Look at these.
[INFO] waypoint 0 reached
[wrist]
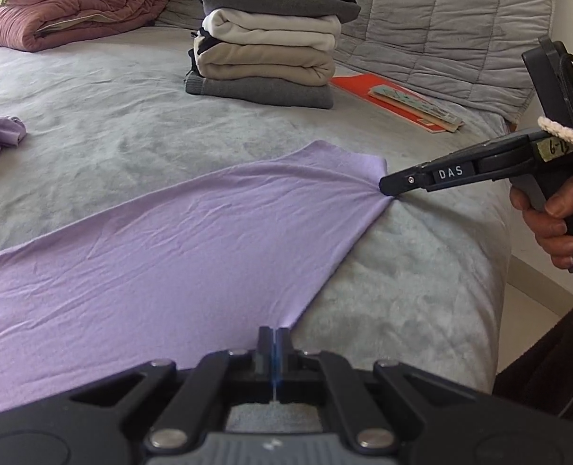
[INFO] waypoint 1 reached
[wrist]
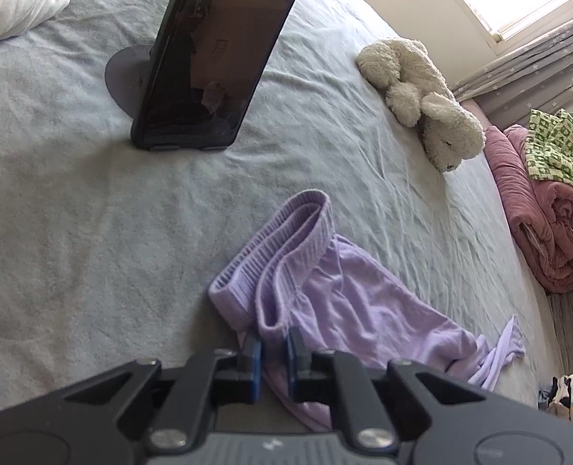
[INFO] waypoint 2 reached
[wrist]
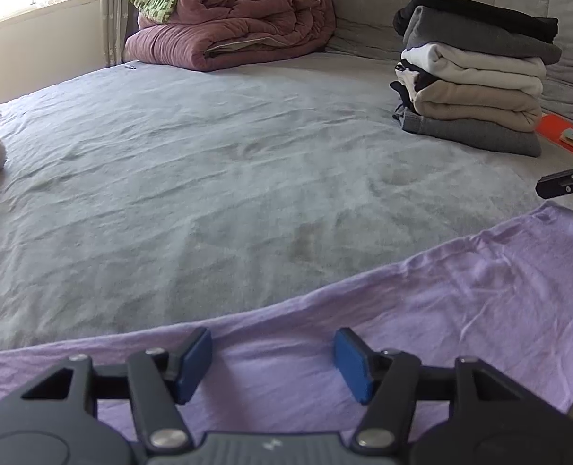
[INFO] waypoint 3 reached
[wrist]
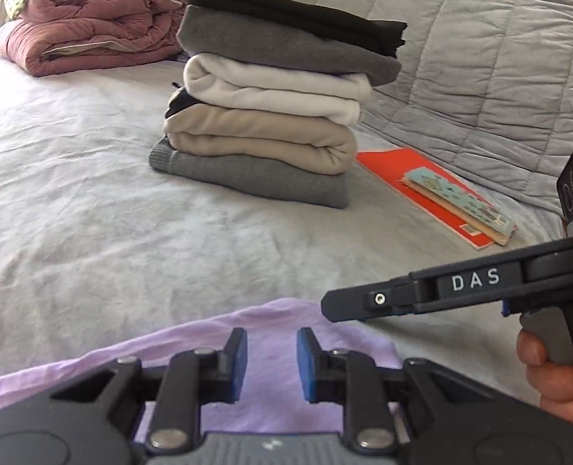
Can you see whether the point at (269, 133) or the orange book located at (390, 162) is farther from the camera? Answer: Probably the orange book located at (390, 162).
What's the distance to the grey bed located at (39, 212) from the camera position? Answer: 9.0 in.
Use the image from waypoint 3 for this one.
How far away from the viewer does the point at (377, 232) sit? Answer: It's roughly 12.9 in from the lens.
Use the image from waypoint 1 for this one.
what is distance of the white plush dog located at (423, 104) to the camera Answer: 21.2 in from the camera.
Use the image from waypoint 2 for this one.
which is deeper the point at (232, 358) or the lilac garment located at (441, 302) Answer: The lilac garment located at (441, 302) sits farther back.
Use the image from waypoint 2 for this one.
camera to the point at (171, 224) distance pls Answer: I'd estimate 9.7 in.
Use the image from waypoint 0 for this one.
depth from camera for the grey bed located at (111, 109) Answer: Roughly 14.0 in.
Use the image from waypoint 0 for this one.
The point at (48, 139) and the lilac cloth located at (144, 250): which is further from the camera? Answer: the point at (48, 139)
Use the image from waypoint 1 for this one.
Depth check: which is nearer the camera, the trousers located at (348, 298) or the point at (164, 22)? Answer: The point at (164, 22) is in front.
